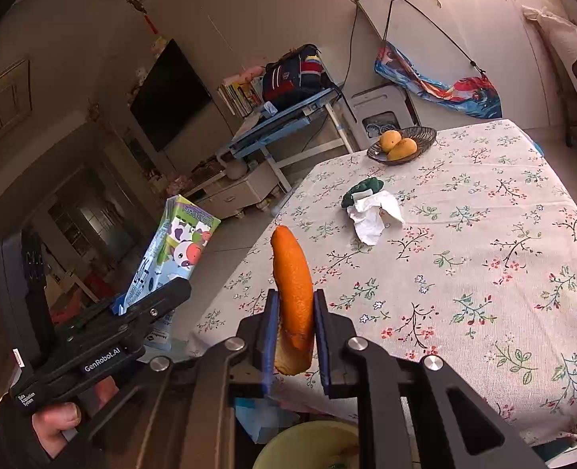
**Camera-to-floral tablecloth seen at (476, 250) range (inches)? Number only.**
7.2

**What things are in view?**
Table with patterned cloth, bowl of fruit, crumpled tissue, dark green scrap, cartoon cow package, backpack, TV, hanging colourful bag, gripper

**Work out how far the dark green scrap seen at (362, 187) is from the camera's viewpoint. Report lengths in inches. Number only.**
13.2

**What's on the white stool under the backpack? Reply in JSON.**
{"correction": "The stool under the backpack has a blue top, not a white one.", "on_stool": "a dark backpack and some other items"}

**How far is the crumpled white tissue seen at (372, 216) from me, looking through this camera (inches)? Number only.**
12.0

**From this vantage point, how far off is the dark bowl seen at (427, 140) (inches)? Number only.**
15.1

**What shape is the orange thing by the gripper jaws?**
Long and narrow, rounded at the top

